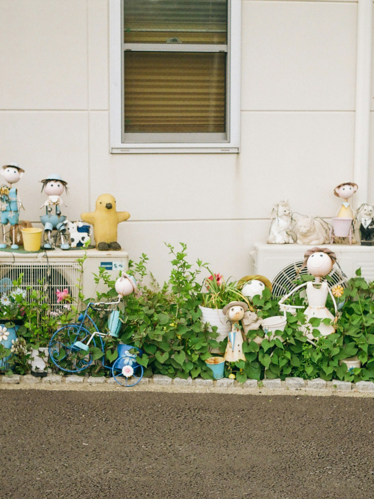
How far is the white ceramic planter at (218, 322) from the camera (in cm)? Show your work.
Edge pixels: (199, 305), (223, 338)
Actual span ≈ 29.4 cm
Apparent span = √((223 − 199)² + (338 − 305)²) = 41 px
Focal length ≈ 690 px
Depth = focal length × actual span ÷ apparent span = 690 × 29.4 ÷ 41 = 494.8 cm
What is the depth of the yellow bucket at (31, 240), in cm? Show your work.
Edge pixels: (31, 227), (31, 251)
Actual span ≈ 17.6 cm
Apparent span = 251 − 227 = 24 px
Depth = focal length × actual span ÷ apparent span = 690 × 17.6 ÷ 24 = 506.0 cm
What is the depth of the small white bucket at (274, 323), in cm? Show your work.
Edge pixels: (261, 326), (286, 321)
Actual span ≈ 17.9 cm
Apparent span = √((286 − 261)² + (326 − 321)²) = 25 px
Depth = focal length × actual span ÷ apparent span = 690 × 17.9 ÷ 25 = 494.0 cm
